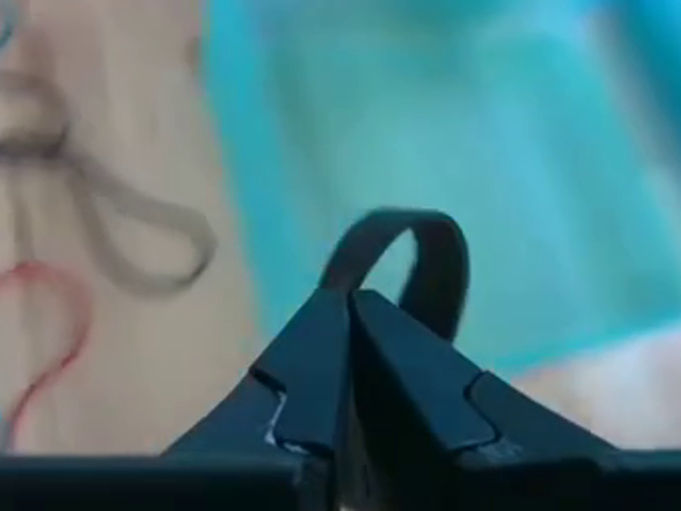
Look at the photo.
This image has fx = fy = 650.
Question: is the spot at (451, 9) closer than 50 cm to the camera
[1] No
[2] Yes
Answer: 2

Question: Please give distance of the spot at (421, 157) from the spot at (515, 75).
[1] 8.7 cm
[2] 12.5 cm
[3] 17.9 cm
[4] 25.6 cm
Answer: 1

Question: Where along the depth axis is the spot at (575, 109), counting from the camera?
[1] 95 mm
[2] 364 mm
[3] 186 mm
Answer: 2

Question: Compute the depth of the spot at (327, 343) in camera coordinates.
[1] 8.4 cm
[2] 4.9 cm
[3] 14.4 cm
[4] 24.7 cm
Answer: 1

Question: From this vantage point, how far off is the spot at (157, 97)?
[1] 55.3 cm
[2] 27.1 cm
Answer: 2

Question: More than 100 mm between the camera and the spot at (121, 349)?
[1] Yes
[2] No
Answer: 1

